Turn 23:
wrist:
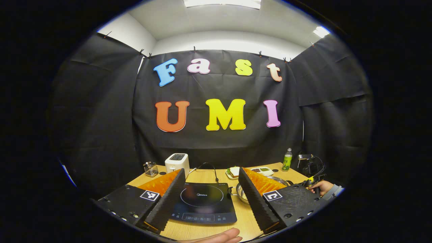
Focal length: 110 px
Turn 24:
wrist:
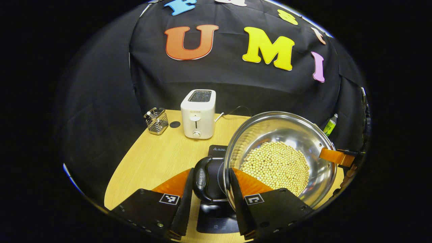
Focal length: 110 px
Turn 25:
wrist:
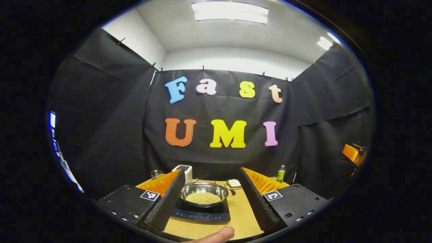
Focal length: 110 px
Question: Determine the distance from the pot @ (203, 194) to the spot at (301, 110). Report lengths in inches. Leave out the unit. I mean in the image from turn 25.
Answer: 53.3

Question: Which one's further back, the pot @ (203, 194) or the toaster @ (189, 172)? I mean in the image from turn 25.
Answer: toaster

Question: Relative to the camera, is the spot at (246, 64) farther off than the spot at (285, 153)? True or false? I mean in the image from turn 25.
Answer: true

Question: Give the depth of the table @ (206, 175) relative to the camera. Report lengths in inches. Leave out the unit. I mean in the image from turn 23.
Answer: 26.9

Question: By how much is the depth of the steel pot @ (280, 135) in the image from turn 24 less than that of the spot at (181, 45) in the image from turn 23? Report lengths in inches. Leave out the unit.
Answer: 41.6

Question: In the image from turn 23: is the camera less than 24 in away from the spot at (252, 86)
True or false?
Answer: false

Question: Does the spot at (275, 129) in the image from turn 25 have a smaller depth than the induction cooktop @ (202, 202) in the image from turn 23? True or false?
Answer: false

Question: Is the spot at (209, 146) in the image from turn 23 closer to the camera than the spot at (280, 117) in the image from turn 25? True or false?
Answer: true

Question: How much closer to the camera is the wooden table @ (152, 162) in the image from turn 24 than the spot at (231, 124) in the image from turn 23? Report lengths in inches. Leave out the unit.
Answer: 23.3

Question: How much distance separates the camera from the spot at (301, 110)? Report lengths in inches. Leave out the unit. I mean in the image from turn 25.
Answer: 38.2

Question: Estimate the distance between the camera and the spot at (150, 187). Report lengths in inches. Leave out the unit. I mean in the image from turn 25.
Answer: 3.3

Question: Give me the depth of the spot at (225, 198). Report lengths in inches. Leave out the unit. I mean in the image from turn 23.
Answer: 14.2

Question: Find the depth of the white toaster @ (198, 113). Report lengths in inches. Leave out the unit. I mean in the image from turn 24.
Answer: 13.7

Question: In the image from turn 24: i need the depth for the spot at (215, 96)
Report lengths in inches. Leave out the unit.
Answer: 17.1

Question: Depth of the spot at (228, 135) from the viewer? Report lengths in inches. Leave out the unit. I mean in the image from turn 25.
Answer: 39.8

